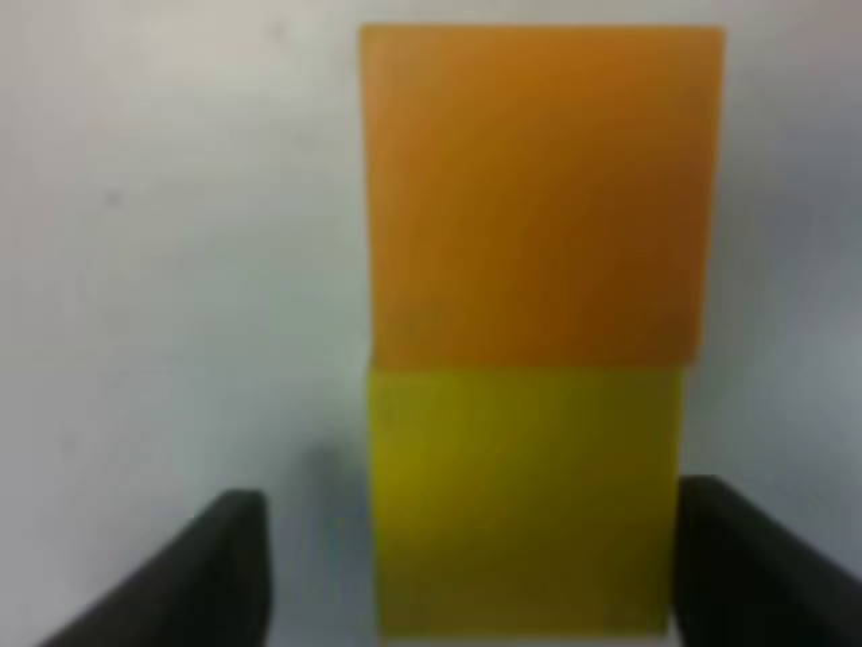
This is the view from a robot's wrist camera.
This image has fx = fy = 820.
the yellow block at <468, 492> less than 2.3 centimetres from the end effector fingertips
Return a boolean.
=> True
